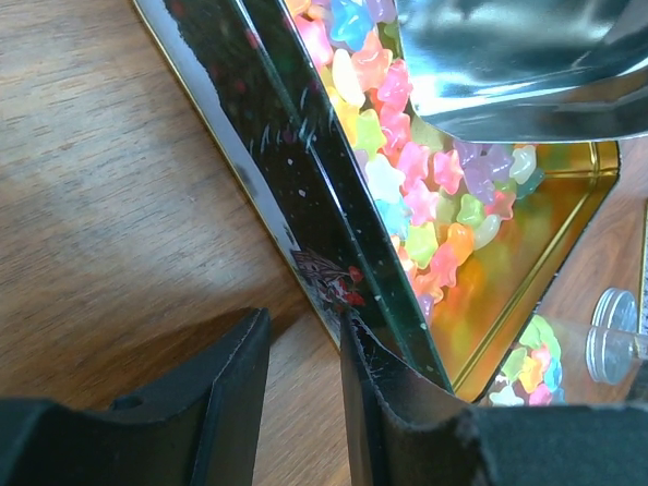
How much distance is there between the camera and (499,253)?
195mm

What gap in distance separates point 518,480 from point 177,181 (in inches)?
4.81

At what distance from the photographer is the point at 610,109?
0.162m

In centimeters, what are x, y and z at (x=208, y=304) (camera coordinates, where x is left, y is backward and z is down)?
(3.8, -13.9, 2.0)

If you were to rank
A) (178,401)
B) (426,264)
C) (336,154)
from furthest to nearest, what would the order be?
(426,264) → (336,154) → (178,401)

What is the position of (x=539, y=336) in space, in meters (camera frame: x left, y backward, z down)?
(-0.139, -0.270, 0.060)

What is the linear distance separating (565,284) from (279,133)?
11.36 inches

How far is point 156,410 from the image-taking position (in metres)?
0.067

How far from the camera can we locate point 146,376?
0.421 feet

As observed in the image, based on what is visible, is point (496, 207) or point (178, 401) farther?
point (496, 207)

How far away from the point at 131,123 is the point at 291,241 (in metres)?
0.059

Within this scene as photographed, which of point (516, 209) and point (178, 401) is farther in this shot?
point (516, 209)

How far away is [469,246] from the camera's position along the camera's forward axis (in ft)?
0.626

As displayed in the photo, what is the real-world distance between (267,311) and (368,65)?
0.092 meters

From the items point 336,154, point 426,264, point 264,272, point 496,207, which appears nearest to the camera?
point 336,154

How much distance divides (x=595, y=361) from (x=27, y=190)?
384mm

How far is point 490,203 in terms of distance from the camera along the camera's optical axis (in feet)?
0.649

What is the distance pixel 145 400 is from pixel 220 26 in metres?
0.083

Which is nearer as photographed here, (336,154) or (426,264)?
(336,154)

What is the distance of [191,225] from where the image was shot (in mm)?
134

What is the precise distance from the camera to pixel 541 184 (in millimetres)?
221

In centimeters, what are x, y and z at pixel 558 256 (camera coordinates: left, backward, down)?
(-10.7, -19.3, 0.6)

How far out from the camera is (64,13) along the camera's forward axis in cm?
11.0
